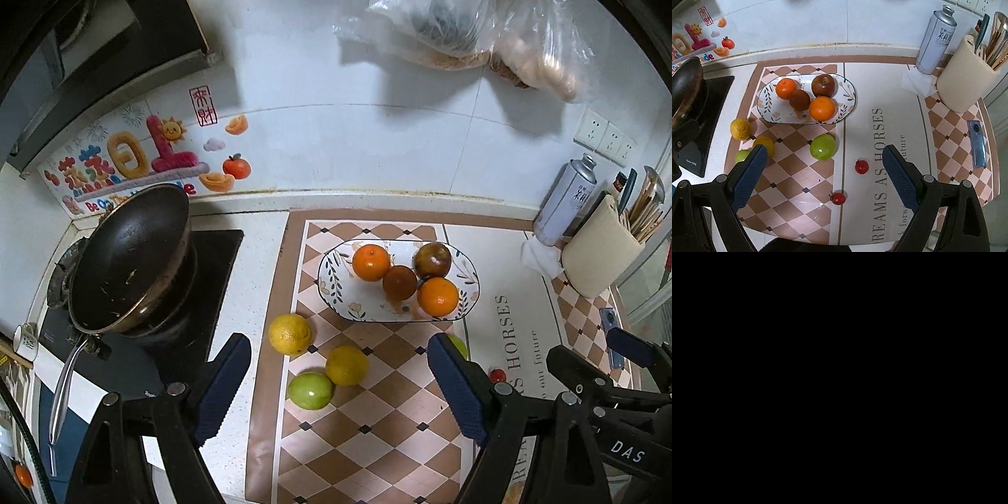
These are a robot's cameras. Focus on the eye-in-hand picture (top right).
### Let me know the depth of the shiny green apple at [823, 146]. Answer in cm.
32.0cm.

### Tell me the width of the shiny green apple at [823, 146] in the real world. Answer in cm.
5.6cm.

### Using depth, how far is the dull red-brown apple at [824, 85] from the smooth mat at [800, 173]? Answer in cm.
22.5cm.

